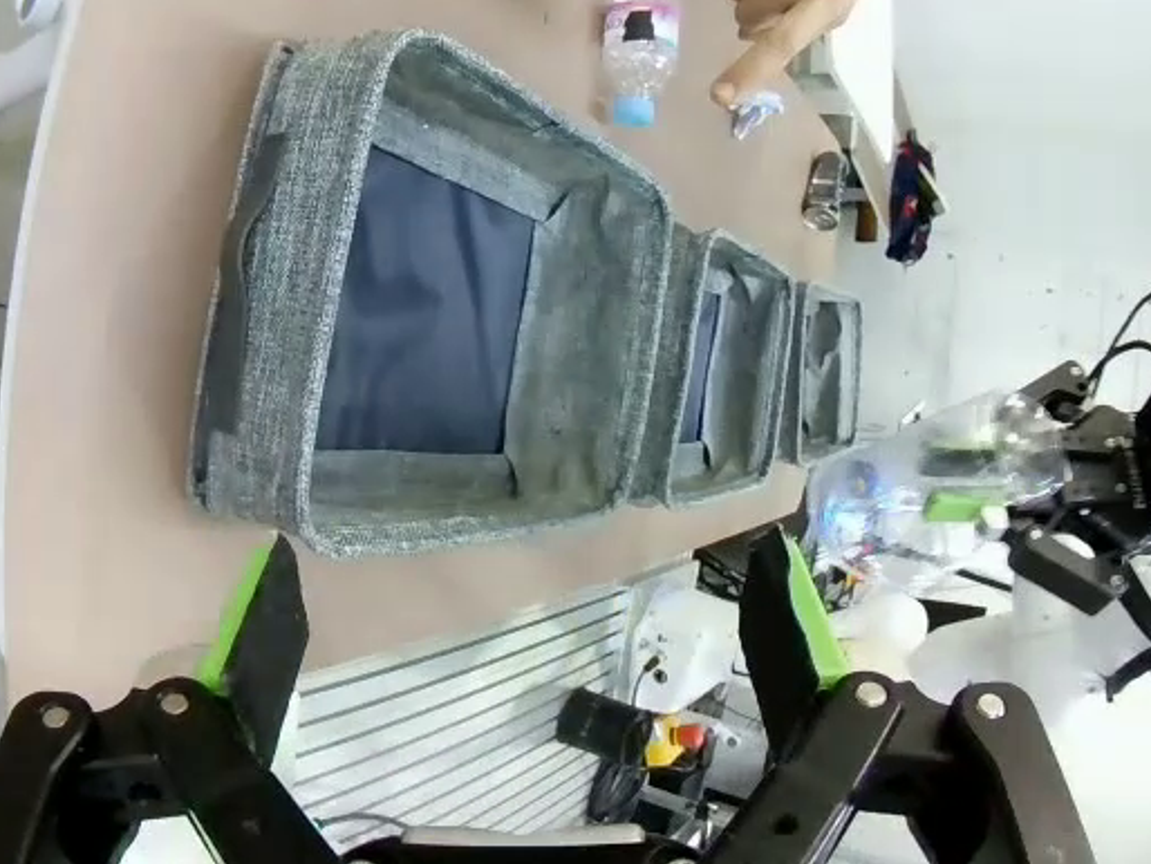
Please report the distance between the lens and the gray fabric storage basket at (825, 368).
109.4 centimetres.

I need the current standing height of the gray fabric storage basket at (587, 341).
8.8 centimetres.

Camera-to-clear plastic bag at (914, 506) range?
33.0 centimetres.

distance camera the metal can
104.6 centimetres.

